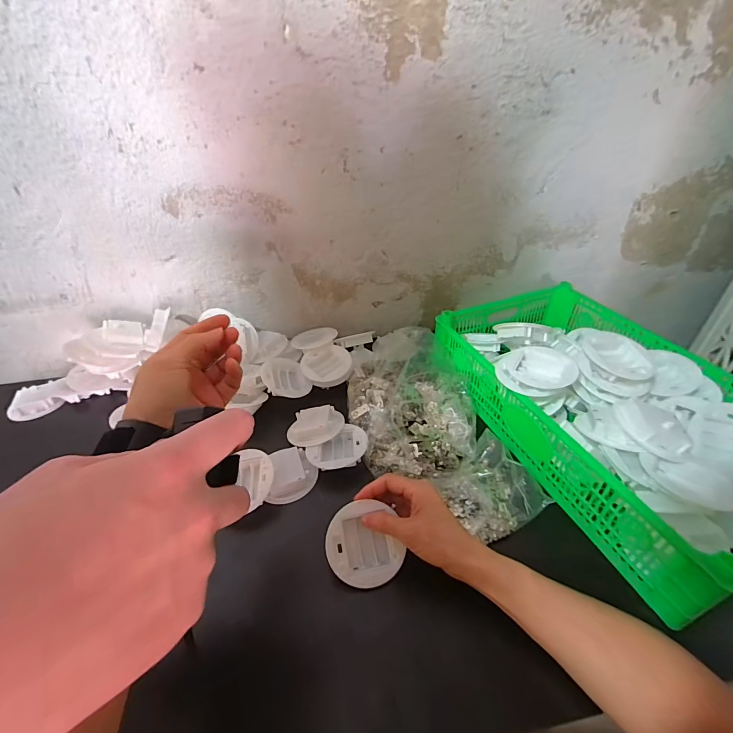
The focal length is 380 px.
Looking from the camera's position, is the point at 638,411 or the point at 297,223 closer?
the point at 638,411

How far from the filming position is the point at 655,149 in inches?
24.87

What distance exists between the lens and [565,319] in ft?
2.407

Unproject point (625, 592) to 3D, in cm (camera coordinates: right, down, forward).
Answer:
(27.6, 24.2, 40.0)

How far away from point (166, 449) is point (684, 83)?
0.850 metres

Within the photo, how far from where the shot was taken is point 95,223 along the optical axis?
0.566m

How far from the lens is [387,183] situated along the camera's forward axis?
59.7 centimetres

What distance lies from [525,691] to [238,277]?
660 mm

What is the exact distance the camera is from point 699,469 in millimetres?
408

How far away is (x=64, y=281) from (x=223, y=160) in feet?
1.095

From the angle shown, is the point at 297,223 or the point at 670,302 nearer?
the point at 297,223

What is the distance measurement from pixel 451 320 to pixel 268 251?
330 millimetres

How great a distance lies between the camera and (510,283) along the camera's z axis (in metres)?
0.746

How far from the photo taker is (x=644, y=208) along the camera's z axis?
2.294 feet

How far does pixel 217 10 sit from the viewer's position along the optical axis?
449mm

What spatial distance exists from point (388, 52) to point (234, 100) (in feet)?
0.702

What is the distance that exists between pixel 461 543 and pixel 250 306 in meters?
0.524

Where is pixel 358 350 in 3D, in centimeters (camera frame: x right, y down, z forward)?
(-1.4, -3.0, 70.6)

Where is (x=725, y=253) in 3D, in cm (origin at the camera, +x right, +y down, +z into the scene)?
(79.0, -24.8, 82.5)

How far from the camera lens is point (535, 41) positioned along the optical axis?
51.4 cm

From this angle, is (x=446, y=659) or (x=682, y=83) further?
(x=682, y=83)

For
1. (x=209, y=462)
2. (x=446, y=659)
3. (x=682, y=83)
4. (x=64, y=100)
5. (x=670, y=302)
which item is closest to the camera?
(x=209, y=462)

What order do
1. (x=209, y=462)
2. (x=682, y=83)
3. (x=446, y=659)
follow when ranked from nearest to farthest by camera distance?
(x=209, y=462) < (x=446, y=659) < (x=682, y=83)
